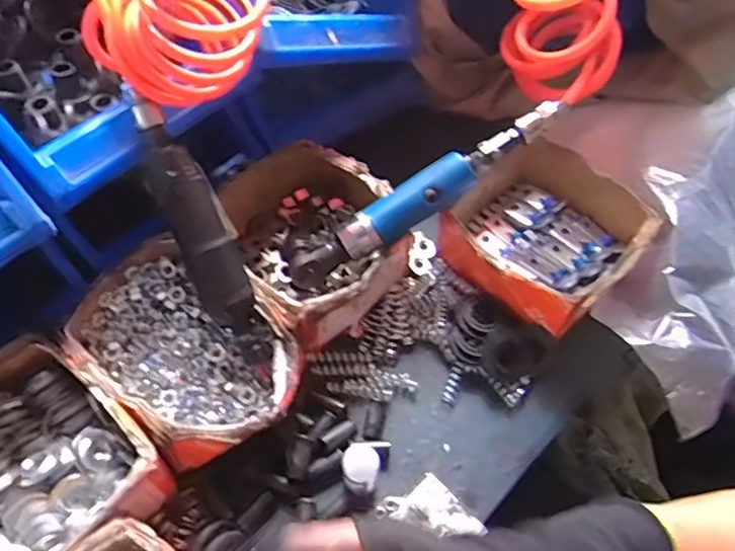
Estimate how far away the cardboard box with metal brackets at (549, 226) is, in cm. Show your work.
Opposite edges: (483, 174), (616, 282)
True size parallel to the image plane ≈ 15.5 cm
Size in the image = sqrt((616 - 483)^2 + (282 - 174)^2) = 171 px
Focal length ≈ 610 px
Distance from the camera = focal length * true size / size in the image = 610 * 15.5 / 171 = 55.3 cm
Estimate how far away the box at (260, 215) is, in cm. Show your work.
Opposite edges: (270, 154), (355, 325)
True size parallel to the image plane ≈ 17.5 cm
Size in the image = sqrt((355 - 270)^2 + (325 - 154)^2) = 191 px
Distance from the camera = focal length * true size / size in the image = 610 * 17.5 / 191 = 55.9 cm
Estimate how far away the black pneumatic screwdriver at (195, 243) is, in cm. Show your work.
Opposite edges: (140, 95), (259, 362)
True size parallel to the image plane ≈ 22.2 cm
Size in the image = sqrt((259 - 140)^2 + (362 - 95)^2) = 292 px
Distance from the camera = focal length * true size / size in the image = 610 * 22.2 / 292 = 46.4 cm
